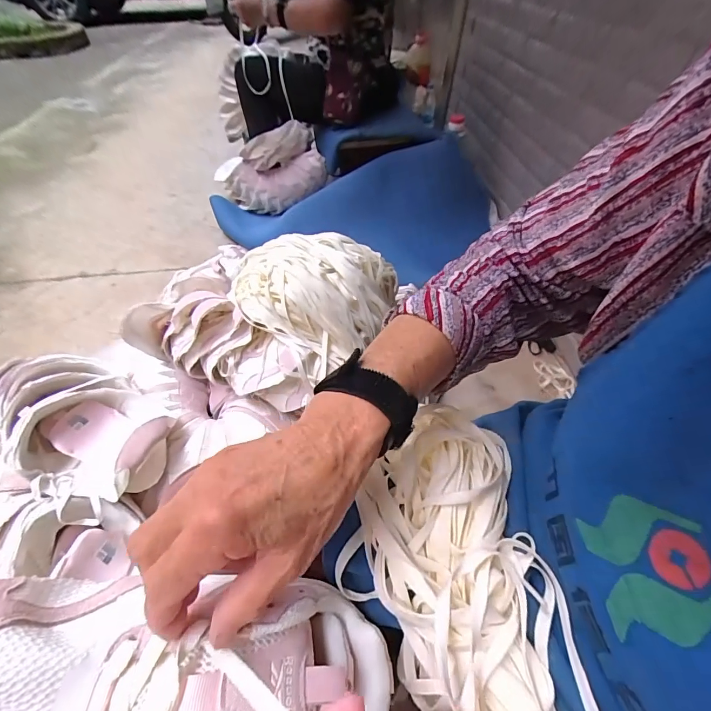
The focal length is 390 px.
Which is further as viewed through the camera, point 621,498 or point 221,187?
point 221,187

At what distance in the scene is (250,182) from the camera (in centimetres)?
149.3

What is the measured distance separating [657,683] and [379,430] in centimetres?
17.1

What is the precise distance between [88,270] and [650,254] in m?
1.601

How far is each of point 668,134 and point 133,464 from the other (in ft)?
2.167

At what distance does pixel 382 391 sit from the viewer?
8.62 inches

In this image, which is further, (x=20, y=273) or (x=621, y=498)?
(x=20, y=273)

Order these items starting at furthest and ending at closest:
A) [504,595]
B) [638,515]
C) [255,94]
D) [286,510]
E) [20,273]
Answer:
[255,94] → [20,273] → [504,595] → [638,515] → [286,510]

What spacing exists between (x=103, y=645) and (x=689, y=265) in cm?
34.8

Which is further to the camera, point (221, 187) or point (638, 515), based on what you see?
point (221, 187)

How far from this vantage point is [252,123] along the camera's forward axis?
160.8cm

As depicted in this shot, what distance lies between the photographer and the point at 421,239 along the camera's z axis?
1399 millimetres

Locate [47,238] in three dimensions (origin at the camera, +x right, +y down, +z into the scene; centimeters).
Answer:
(-116.1, -44.1, 146.6)

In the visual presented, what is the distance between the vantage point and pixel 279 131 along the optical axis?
1.362 metres

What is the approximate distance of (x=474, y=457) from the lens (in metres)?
0.312

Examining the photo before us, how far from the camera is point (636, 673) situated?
0.616 feet

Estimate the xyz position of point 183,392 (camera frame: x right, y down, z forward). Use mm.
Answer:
(-333, 72, 752)

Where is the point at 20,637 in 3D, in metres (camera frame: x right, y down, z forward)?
(-0.155, 0.130, 0.179)

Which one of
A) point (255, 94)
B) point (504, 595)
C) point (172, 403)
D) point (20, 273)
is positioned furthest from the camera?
point (255, 94)

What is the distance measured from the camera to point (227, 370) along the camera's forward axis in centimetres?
66.1

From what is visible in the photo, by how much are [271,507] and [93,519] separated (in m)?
0.530

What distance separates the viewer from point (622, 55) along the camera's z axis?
0.789 m

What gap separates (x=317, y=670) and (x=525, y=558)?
0.153 metres
